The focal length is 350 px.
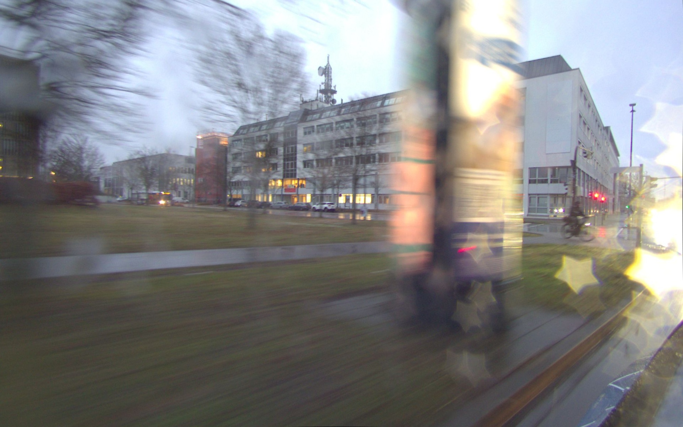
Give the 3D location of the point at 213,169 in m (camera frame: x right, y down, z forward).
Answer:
(-15.32, -4.72, 43.68)

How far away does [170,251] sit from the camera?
8.55 meters

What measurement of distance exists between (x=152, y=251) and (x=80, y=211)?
2351 centimetres

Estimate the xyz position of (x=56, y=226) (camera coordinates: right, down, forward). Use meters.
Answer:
(-11.88, 0.68, 14.97)

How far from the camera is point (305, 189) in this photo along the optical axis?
255 ft

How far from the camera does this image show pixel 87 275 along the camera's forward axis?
19.1ft

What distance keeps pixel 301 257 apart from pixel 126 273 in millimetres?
3611

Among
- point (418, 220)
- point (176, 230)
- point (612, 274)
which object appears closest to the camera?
point (418, 220)

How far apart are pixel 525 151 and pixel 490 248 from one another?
148 feet

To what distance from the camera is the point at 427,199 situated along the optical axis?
4108 mm

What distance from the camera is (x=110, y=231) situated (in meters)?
14.2

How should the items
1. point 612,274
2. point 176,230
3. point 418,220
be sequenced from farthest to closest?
point 176,230, point 612,274, point 418,220

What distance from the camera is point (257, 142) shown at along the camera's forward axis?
1708 cm

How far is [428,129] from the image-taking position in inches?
162

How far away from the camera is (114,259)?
729cm

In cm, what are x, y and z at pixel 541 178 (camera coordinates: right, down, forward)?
(3029, -437, 5232)

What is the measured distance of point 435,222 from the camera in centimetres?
405

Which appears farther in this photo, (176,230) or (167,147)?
(167,147)

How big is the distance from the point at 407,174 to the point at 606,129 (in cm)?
9475

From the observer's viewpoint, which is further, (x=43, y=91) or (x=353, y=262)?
(x=353, y=262)

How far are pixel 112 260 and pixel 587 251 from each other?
12.7 meters

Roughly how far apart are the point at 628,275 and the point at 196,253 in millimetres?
9258

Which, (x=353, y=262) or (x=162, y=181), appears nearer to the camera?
(x=353, y=262)
